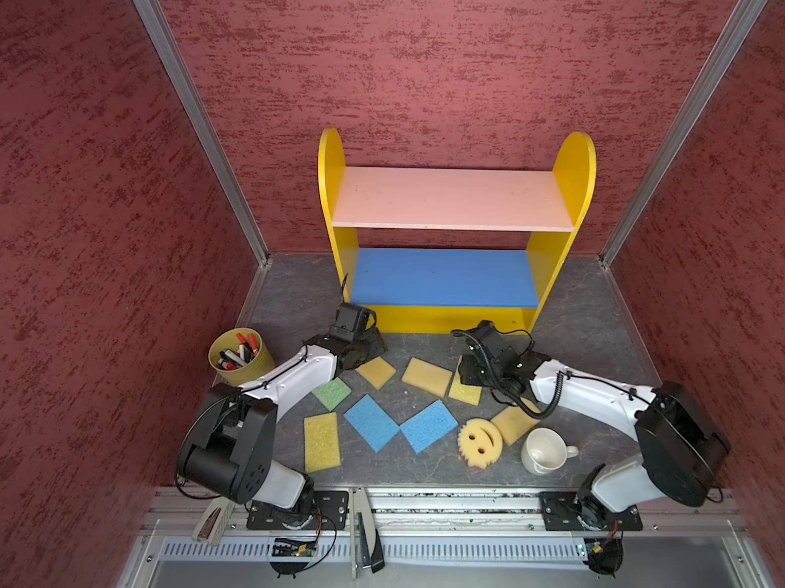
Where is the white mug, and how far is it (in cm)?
(544, 451), 82.8 cm
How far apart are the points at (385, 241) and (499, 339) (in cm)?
65.9
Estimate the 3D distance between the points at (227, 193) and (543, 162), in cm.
90.6
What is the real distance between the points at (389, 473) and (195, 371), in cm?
54.6
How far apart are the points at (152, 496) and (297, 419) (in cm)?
31.5
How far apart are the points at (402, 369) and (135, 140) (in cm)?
76.5
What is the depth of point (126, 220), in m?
0.695
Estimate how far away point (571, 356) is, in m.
1.000
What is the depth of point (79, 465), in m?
0.596
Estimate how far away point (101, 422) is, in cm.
63.7
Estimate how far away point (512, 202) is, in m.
0.785
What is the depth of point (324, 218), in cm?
71.9
